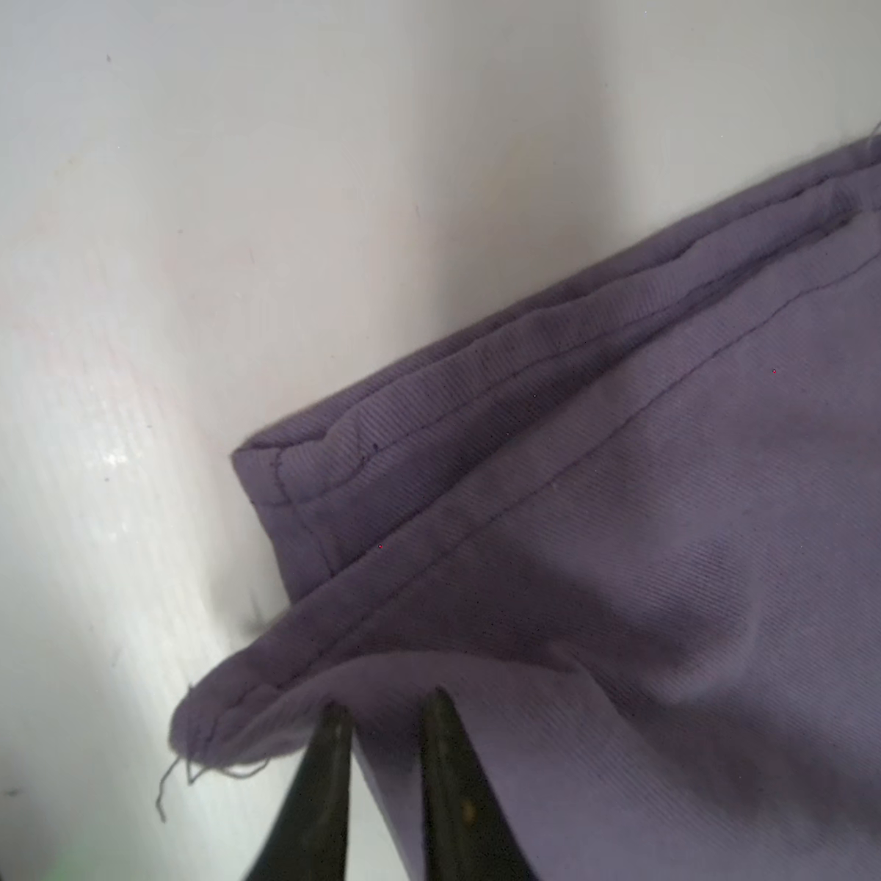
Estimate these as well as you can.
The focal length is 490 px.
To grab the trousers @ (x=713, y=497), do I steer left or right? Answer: right
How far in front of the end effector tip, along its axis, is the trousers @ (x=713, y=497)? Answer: 0.051 meters
